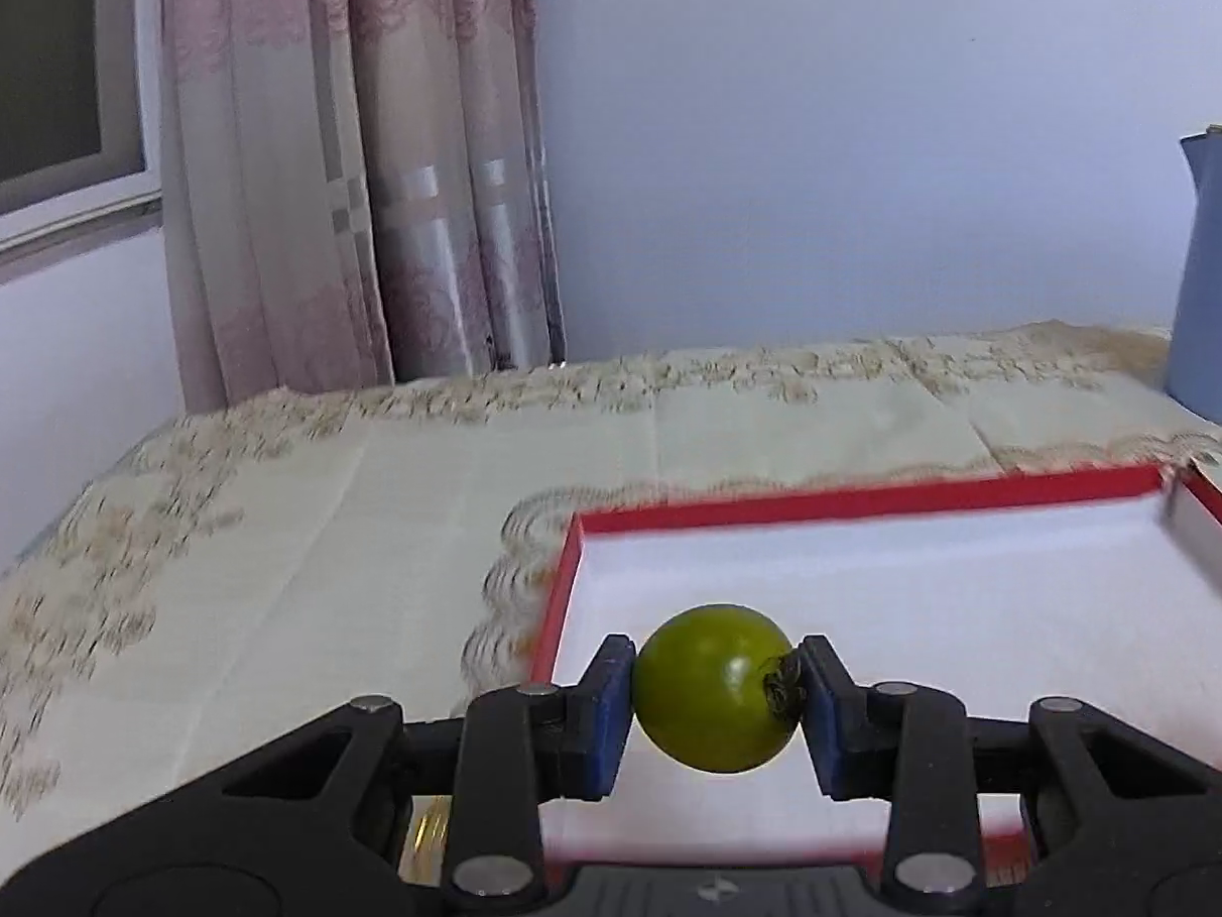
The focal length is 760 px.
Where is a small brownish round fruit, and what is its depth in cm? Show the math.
Pixel: (702, 668)
Endpoints: (709, 604), (716, 772)
Span in pixels = √((716 − 709)² + (772 − 604)²) = 168 px
Actual span ≈ 3.2 cm
Depth = focal length × actual span ÷ span in pixels = 760 × 3.2 ÷ 168 = 14.5 cm
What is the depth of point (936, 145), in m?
1.032
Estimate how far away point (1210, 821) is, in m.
0.059
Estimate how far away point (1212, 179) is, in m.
0.450
